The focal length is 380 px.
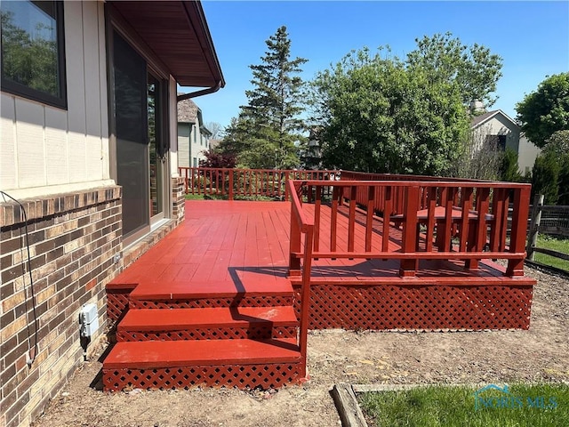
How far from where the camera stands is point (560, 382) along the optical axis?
8.68ft

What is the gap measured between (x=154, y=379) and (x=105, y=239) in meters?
1.27

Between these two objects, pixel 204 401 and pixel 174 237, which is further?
pixel 174 237

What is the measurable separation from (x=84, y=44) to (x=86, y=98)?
39cm

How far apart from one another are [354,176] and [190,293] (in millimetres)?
6798

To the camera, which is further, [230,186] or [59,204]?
[230,186]

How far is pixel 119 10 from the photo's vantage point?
3.42m

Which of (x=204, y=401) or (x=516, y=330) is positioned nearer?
(x=204, y=401)

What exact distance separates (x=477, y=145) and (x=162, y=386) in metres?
15.6

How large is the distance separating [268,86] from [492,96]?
1730 cm

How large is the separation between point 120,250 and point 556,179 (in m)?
12.0

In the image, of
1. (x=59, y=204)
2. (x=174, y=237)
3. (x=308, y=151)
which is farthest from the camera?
(x=308, y=151)

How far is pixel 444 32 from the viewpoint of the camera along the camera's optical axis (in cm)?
2498

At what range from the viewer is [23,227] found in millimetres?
1980

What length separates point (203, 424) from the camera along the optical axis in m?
2.17

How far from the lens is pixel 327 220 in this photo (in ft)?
24.0

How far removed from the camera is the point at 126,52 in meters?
3.85

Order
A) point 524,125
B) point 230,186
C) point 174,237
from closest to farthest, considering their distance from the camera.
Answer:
point 174,237, point 230,186, point 524,125

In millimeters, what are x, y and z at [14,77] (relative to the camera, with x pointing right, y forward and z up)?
(-1386, 1973, 696)

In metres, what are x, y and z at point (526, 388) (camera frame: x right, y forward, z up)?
(1.58, 2.50, -1.14)

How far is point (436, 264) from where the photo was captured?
4.27 m

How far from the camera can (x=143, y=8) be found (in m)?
3.31

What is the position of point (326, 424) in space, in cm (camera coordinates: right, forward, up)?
(24, 221, -121)
